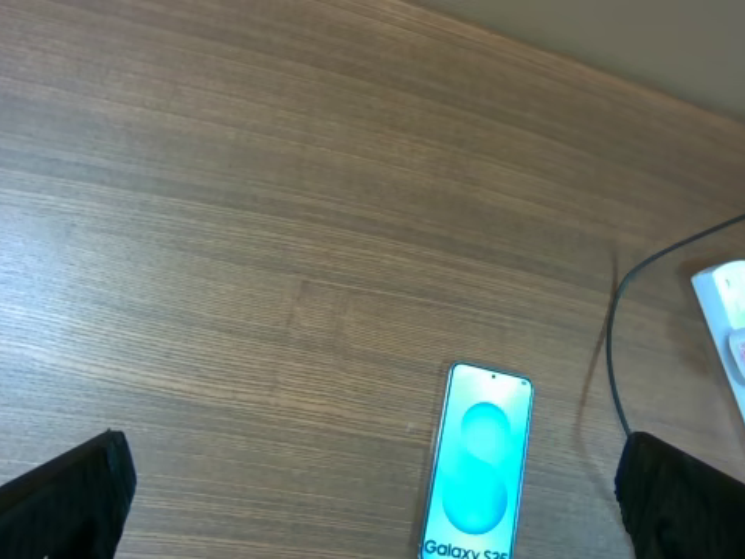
> How far to the side of the end effector does the phone lie in metres?
Right: 0.074 meters.
> I'm the arm. In my wrist camera, how far is the phone above or below where I'm pointing in metres?
Down: 0.216 meters.
> How far forward, along the gripper's axis, is the phone from the tips of the jaws in metres?
0.210 meters.
